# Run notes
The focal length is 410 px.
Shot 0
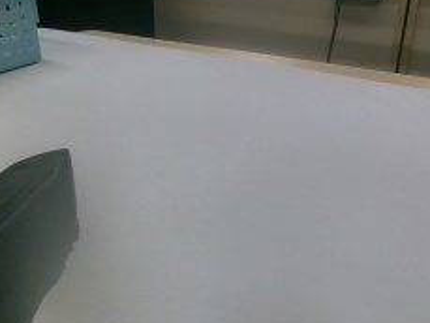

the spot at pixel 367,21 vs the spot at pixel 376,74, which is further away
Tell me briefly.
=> Probably the spot at pixel 367,21.
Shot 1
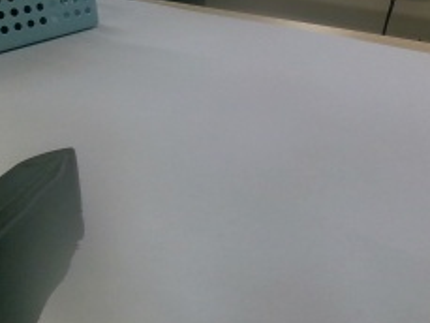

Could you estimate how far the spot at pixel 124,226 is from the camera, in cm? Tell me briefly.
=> 21.0 cm, roughly.
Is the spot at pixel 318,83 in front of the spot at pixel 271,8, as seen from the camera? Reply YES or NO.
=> YES
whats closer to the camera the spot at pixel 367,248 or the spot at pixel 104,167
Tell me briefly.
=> That's the spot at pixel 367,248.
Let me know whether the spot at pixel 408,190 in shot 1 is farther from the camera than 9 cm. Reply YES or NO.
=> YES
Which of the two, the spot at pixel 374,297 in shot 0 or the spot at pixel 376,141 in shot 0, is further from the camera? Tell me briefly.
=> Looks like the spot at pixel 376,141 in shot 0.
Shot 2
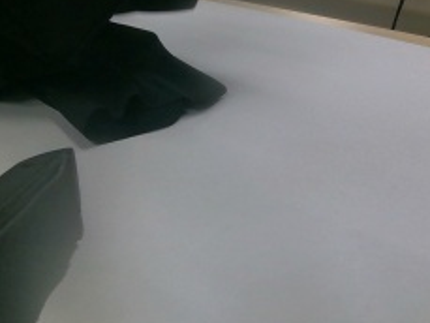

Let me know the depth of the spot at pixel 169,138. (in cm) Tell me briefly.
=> Around 26.4 cm.
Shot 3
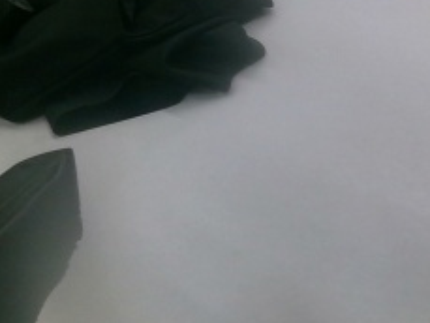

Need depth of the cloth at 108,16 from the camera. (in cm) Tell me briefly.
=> 22.5 cm from the camera.
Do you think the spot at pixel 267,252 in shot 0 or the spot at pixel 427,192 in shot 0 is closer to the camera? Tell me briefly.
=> The spot at pixel 267,252 in shot 0 is closer to the camera.
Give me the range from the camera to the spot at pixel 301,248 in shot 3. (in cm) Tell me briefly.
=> The camera is 15.8 cm from the spot at pixel 301,248 in shot 3.
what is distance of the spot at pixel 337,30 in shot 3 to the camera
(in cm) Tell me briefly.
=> Depth: 29.8 cm.
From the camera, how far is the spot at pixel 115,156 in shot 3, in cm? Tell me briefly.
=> Roughly 19.9 cm.
